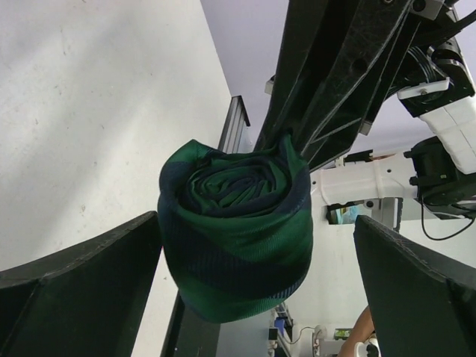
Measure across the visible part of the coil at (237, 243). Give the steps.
Physical span ≈ 6.6 cm
Endpoints: (231, 153), (242, 318)
Apparent span = sqrt((242 - 231)^2 + (318 - 153)^2) = 165 px
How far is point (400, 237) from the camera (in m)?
0.108
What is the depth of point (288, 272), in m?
0.121
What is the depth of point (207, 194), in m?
0.121
